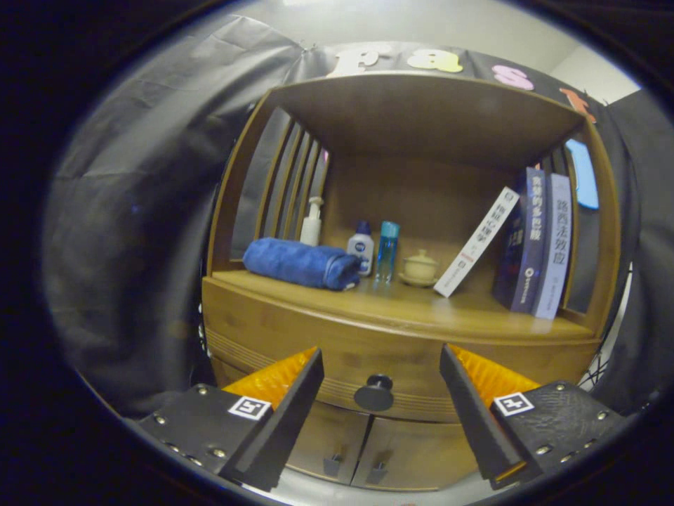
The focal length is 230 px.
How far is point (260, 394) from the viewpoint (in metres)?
0.084

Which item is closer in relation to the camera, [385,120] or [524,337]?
[524,337]

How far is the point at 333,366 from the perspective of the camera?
224 millimetres

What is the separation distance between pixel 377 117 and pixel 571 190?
405 millimetres

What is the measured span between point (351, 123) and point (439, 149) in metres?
0.223

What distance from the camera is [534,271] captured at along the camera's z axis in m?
0.248

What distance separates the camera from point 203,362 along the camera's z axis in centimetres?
64.3

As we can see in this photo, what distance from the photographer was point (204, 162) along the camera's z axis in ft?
2.002

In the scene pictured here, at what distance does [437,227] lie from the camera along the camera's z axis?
1.764ft

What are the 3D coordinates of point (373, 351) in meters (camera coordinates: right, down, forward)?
(0.033, 0.114, 0.211)

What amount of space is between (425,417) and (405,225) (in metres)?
0.494

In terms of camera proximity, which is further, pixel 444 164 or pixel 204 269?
pixel 204 269

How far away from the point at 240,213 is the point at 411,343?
661 millimetres

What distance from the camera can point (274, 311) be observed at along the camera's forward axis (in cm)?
25.0

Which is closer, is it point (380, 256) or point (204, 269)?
point (380, 256)

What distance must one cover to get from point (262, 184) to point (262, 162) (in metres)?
0.090

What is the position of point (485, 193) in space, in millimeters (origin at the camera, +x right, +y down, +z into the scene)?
(377, -186, 491)

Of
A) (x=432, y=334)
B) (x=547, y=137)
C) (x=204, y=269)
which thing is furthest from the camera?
(x=204, y=269)

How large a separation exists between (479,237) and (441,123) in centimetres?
27.4

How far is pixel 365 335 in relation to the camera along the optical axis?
214 mm

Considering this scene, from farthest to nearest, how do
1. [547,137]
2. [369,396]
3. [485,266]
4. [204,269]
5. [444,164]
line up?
[204,269], [444,164], [485,266], [547,137], [369,396]

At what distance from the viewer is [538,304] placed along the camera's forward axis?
0.225 m

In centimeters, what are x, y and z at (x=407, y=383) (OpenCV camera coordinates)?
(6.7, 15.7, 19.6)
